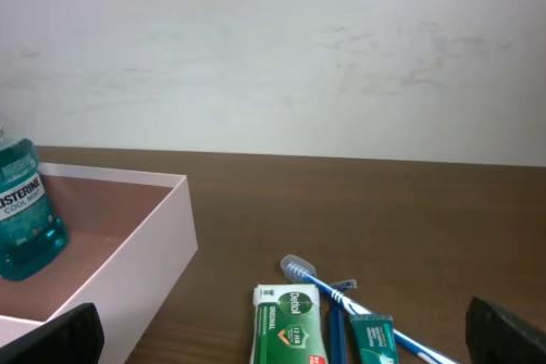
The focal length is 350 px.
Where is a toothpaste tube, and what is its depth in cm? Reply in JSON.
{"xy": [372, 325], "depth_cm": 28.1}
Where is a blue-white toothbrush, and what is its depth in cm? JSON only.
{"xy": [299, 271], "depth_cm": 33.2}
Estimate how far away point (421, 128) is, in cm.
58.0
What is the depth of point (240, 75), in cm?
57.9
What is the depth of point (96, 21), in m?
0.569
